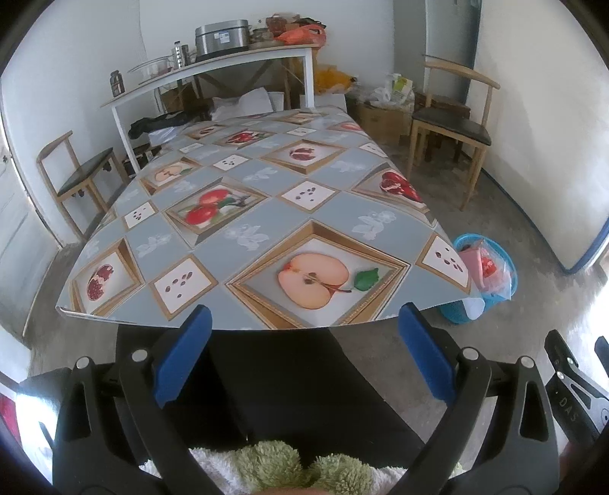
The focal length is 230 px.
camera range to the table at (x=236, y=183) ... 0.369 metres
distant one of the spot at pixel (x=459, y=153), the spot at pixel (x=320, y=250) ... the spot at pixel (x=459, y=153)
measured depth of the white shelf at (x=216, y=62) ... 0.765 metres
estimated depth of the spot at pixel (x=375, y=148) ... 0.439 metres
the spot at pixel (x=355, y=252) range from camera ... 0.246 metres
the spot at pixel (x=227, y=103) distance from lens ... 1.362 metres
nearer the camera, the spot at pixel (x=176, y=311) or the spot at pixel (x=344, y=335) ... the spot at pixel (x=176, y=311)
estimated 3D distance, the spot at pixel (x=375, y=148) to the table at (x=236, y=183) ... 0.284 metres
